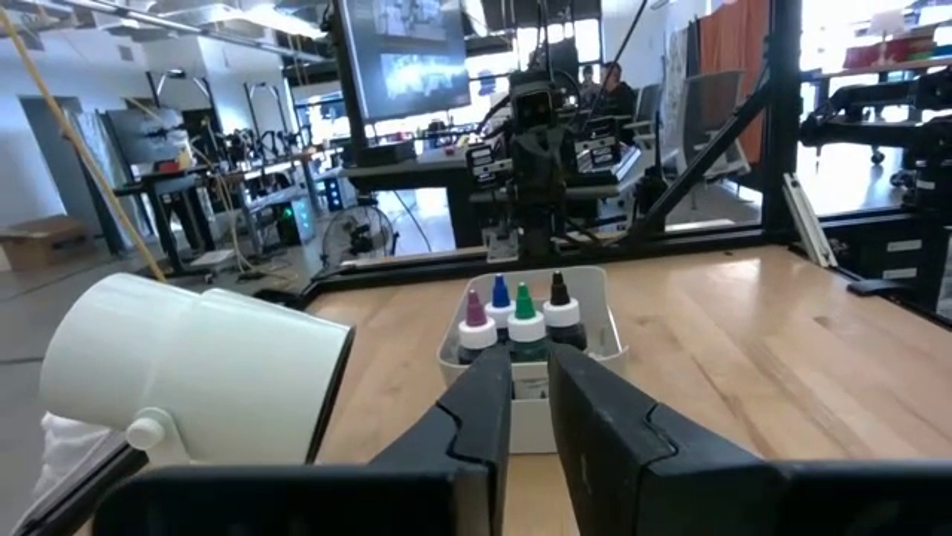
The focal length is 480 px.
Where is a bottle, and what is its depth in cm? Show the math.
Pixel: (478, 328)
Edges: (458, 327), (496, 327)
Size in pixels = 496 - 458 = 38 px
Actual size ~ 2.7 cm
Depth = focal length * actual size / size in pixels = 480 * 2.7 / 38 = 34.1 cm
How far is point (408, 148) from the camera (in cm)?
133.2
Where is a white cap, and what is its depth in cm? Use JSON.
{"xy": [563, 314], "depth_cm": 36.7}
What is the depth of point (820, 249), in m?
0.648
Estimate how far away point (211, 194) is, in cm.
426.6
